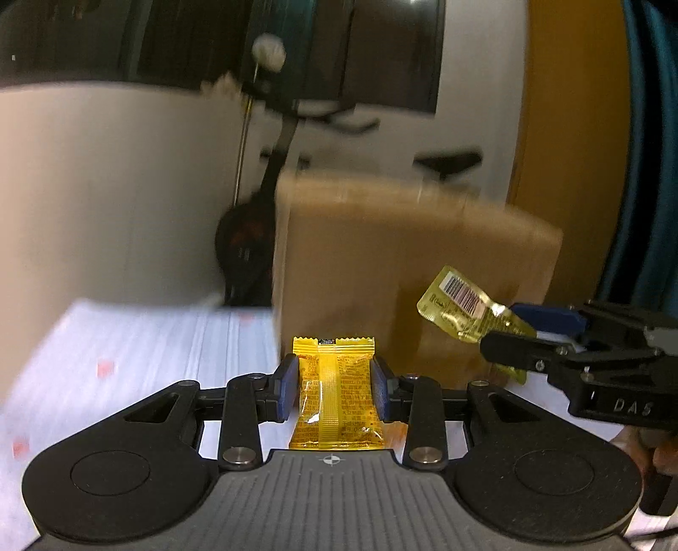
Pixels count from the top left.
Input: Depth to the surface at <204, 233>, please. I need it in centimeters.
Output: 138.1 cm
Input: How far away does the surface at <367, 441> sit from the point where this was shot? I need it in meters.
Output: 0.128 m
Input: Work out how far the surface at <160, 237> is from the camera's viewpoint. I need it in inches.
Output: 44.9 in
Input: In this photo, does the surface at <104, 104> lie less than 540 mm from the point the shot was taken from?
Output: nope
